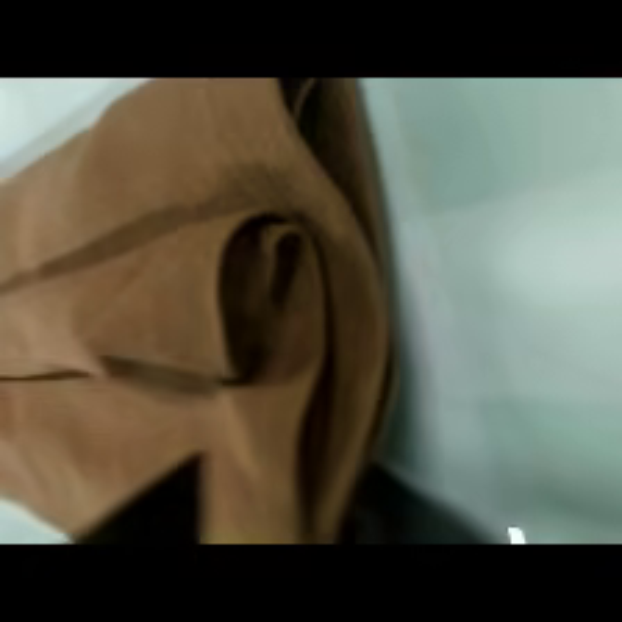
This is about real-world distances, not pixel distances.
### How far is it from the spot at pixel (470, 490) over to the spot at pixel (376, 98)?
9.4 centimetres

### What is the depth value of the spot at pixel (492, 395)?
14.1 centimetres

### The spot at pixel (454, 365) from the spot at pixel (501, 365), distance?
1.1 centimetres

### What distance is the spot at pixel (376, 98) from the camera at?
13.2 centimetres

### The spot at pixel (365, 267) is how far from the spot at pixel (334, 101)?
3.6 centimetres

### How far from the camera would you say the spot at pixel (454, 365) is?
14.5 centimetres

### What's the camera's distance to the spot at pixel (501, 365)?
13.7 centimetres

### In this picture, how far from the camera is the spot at pixel (470, 490)?
15.6 centimetres

